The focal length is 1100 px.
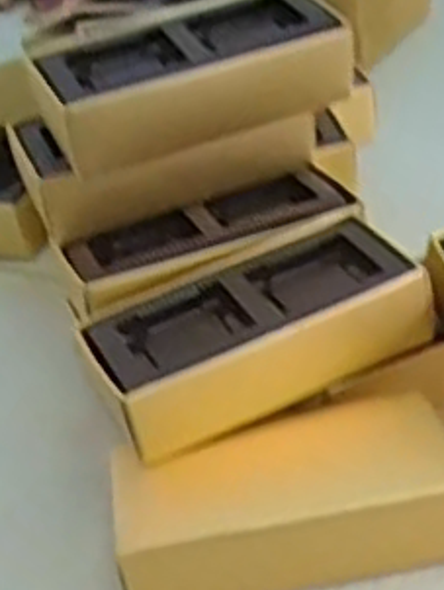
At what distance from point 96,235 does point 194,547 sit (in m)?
0.151

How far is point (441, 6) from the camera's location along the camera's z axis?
2.666 feet

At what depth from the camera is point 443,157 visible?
63.0 centimetres

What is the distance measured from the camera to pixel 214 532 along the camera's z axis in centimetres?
34.5

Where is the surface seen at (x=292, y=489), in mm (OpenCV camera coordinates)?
(23, 64, 358)

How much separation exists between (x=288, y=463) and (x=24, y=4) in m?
0.665

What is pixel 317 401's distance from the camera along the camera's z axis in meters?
0.390

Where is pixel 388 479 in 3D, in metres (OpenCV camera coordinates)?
(0.055, 0.061, 0.356)

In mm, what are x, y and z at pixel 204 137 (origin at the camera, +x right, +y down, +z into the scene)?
(-7, -60, 427)

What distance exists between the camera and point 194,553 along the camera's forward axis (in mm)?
344

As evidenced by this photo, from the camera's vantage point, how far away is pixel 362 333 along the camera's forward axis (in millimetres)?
381

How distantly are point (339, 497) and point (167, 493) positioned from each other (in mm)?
57

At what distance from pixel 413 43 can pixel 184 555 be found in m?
0.468

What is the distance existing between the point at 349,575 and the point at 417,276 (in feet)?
0.343

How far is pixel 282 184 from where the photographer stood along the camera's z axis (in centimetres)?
46.1

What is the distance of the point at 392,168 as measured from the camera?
0.634m

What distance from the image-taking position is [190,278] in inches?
16.11
